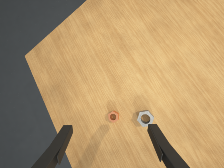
How far does the camera sit from the nut at (111, 118)? Answer: 223 mm
Between the nut at (111, 118) and point (115, 66), how far is it? Answer: 103 mm
How far apart, point to point, are point (50, 11) and point (13, 40)? Answer: 599 mm
Can you tell how far point (73, 135) is from the camera? Answer: 254 mm
Find the distance between point (124, 151) and the camera. Answer: 217 mm
How much distance lies between point (124, 151) and point (73, 135), point to point? Answer: 118 mm
Which of point (131, 158) and point (13, 40) is at the greater distance from the camera? Answer: point (13, 40)
